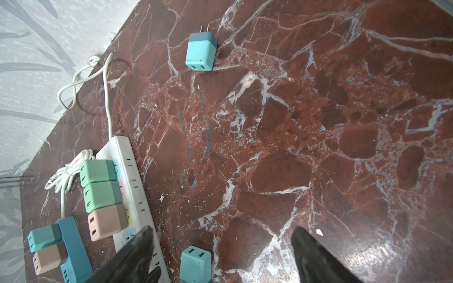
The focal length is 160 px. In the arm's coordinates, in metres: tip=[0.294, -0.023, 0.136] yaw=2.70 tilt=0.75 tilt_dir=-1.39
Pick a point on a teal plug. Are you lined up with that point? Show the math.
Teal plug: pixel (202, 47)
Where the gripper would land if lowered vertically: (266, 194)
Offset right in the image ≈ -0.081 m
Offset up in the image ≈ 0.201 m
Image right, in the arm's axes = (cos(yaw), sin(yaw)) = (cos(2.70), sin(2.70)) = (-0.904, 0.427)
Image up, in the arm's axes = (-sin(yaw), cos(yaw)) = (-0.427, -0.904)
Move = offset right × image right + offset up × image up = -0.081 × (-0.904, 0.427) + 0.201 × (-0.427, -0.904) = (-0.013, -0.216) m
Goal = tip + move = (0.294, -0.023) + (-0.013, -0.216) = (0.281, -0.239) m
Length of the move = √((-0.013)² + (-0.216)²) = 0.216 m
Lined up (within 0.02 m)? 0.216 ≥ 0.02, so no
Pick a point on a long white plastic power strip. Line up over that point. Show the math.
Long white plastic power strip: pixel (117, 150)
Where the gripper would land if lowered vertically: (266, 194)
Offset right in the image ≈ -0.275 m
Offset up in the image ≈ 0.062 m
Image right, in the arm's axes = (cos(yaw), sin(yaw)) = (cos(2.70), sin(2.70)) = (-0.904, 0.427)
Image up, in the arm's axes = (-sin(yaw), cos(yaw)) = (-0.427, -0.904)
Move = offset right × image right + offset up × image up = -0.275 × (-0.904, 0.427) + 0.062 × (-0.427, -0.904) = (0.222, -0.173) m
Goal = tip + move = (0.294, -0.023) + (0.222, -0.173) = (0.516, -0.196) m
Length of the move = √(0.222² + (-0.173)²) = 0.281 m
Lined up already (within 0.02 m)? 0.281 ≥ 0.02, so no
